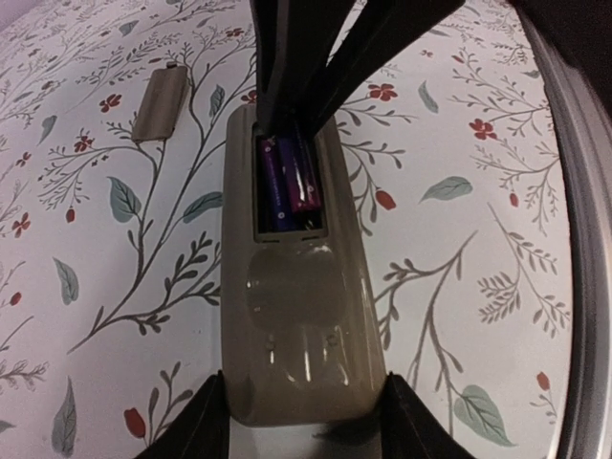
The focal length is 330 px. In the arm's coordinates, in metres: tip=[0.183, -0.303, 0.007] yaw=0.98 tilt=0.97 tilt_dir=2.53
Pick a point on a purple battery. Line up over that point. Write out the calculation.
Purple battery: pixel (281, 209)
Spot straight below the gripper: (304, 390)
Gap right in the picture ≈ -0.008 m
Gap up in the picture ≈ 0.056 m
Picture right, in the arm's axes = (cos(yaw), sin(yaw)) = (cos(0.98), sin(0.98)) = (0.557, 0.830)
Picture up, in the arm's axes = (-sin(yaw), cos(yaw)) = (-0.830, 0.557)
Move = gap right · picture right + gap up · picture up = -0.008 · (0.557, 0.830) + 0.056 · (-0.830, 0.557) = (-0.051, 0.025) m
Goal = tip + move = (0.183, -0.303) + (-0.051, 0.025) = (0.132, -0.278) m
Length of the move = √((-0.051)² + 0.025²) = 0.057 m
Lined up before moving (within 0.02 m)? 0.057 ≥ 0.02, so no
